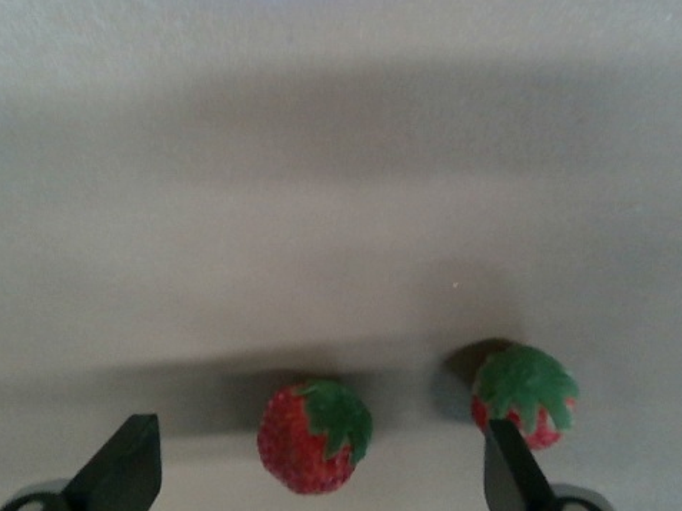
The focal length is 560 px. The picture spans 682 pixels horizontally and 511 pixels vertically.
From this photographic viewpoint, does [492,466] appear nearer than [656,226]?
Yes

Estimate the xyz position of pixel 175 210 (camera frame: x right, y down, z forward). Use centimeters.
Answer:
(-4.6, -1.3, 15.6)

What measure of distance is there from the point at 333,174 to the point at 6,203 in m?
0.089

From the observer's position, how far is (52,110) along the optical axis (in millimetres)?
144

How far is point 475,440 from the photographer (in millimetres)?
194

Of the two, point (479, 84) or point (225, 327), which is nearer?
point (479, 84)

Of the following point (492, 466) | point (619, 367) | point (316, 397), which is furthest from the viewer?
point (619, 367)

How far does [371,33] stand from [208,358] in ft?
0.352

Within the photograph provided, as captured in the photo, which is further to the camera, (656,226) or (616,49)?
(656,226)

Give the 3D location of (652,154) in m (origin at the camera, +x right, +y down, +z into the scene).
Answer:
(0.094, -0.030, 0.161)

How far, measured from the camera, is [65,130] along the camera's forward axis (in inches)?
5.74

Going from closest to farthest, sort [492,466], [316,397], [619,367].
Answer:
[492,466]
[316,397]
[619,367]

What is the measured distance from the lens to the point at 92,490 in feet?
0.388

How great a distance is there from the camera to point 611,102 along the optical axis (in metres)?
0.154

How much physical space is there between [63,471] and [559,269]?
172mm

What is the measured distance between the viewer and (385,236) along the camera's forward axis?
16.4 centimetres

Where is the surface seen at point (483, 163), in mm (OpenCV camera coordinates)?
(42, -27, 158)

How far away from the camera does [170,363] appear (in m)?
0.173

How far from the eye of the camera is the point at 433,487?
20.0cm

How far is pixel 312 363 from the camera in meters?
0.177

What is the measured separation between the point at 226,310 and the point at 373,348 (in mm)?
48

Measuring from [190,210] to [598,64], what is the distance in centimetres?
12.2

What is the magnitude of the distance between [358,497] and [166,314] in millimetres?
94
